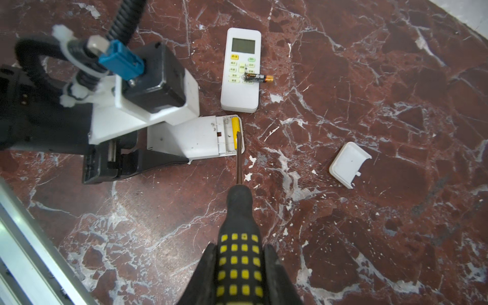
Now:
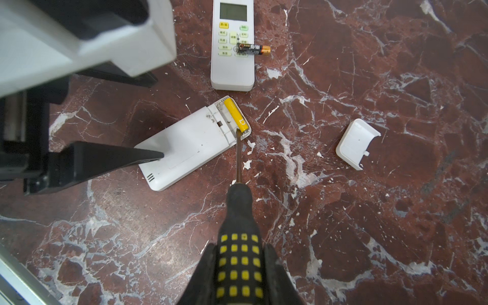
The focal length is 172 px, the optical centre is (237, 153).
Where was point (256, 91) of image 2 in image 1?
[259, 113]
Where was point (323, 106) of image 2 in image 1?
[319, 129]
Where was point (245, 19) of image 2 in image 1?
[253, 52]
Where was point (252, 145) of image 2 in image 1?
[254, 160]
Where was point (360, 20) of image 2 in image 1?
[357, 53]
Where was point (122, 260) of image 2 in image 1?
[136, 252]
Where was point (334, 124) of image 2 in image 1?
[329, 145]
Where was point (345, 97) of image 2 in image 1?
[340, 121]
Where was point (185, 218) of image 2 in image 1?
[191, 220]
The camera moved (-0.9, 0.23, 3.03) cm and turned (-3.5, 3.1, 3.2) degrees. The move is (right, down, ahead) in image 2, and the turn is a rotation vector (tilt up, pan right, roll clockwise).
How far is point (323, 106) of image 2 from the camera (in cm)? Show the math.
Same point in image 1: (319, 129)
Lens distortion: small
Without the rotation = (319, 129) rotated by (3.5, -3.1, -3.2) degrees = (307, 115)
Parallax in x = 307 - 323 = -16 px
Pixels from centre = 307 - 237 = 70 px
Depth = (focal length * move right - pixels from centre * move ahead) / parallax = (172 * (-0.9) - 70 * 3.03) / (-16) = (-154.8 - 212.1) / (-16) = -366.9 / (-16) = 22.9 cm
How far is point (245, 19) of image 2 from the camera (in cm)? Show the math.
Same point in image 1: (253, 52)
Lens distortion: small, but non-square pixels can throw off triangulation
Depth ≈ 22.8 cm
